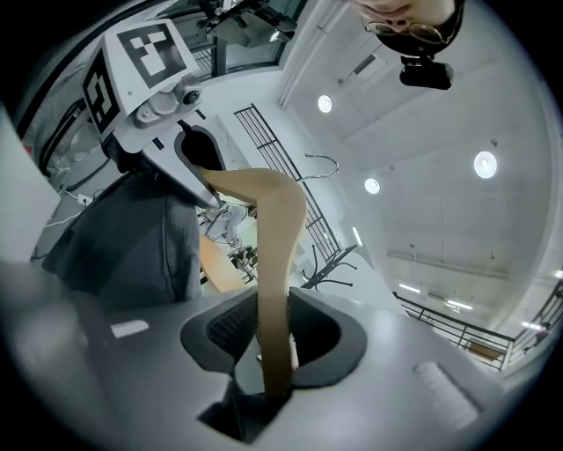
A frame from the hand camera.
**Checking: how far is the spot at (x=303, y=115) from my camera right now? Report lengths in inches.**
167.0 in

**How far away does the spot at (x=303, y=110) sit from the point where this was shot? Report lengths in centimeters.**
409.3 cm

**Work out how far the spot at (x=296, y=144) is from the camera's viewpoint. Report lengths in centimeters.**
433.7 cm

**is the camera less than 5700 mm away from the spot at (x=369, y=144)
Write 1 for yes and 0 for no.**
1

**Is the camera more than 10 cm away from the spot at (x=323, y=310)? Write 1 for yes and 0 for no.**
0

